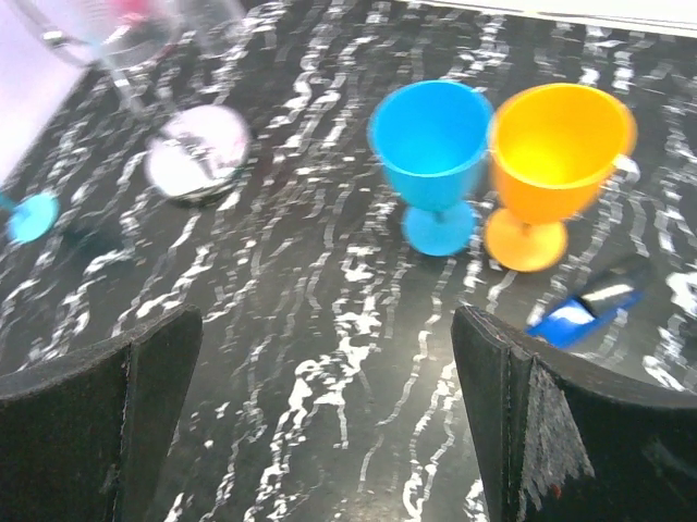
> How far is point x=61, y=388 from me, looking through this camera?
0.075 meters
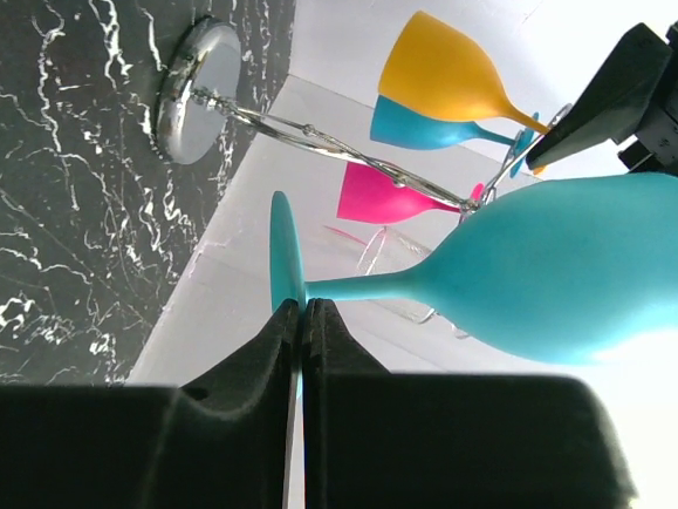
> How far is point x=468, y=108 from me, looking through this camera?
0.414 meters
